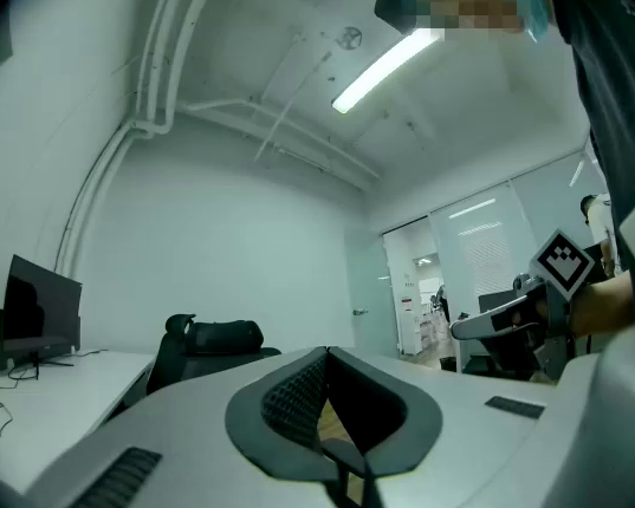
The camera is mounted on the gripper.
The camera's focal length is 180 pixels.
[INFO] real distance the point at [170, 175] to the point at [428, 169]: 4.07 m.
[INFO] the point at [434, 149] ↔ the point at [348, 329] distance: 3.71 m.
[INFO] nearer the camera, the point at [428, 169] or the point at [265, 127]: The point at [265, 127].
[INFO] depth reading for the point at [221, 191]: 2.03 m.
